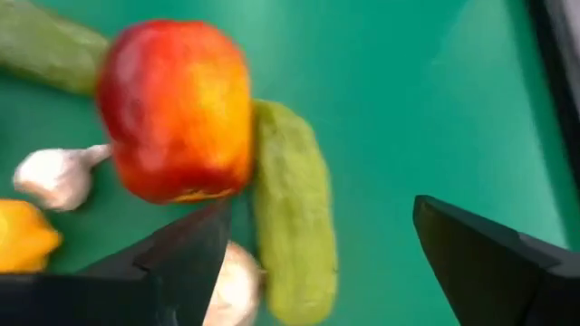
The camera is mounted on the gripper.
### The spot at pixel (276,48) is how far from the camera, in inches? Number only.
8.8

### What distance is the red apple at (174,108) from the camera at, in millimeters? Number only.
122

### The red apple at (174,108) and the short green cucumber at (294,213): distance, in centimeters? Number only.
7.8

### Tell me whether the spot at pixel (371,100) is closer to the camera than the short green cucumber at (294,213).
no

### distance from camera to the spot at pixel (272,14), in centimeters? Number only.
22.9

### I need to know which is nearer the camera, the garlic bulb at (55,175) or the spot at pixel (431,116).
garlic bulb at (55,175)

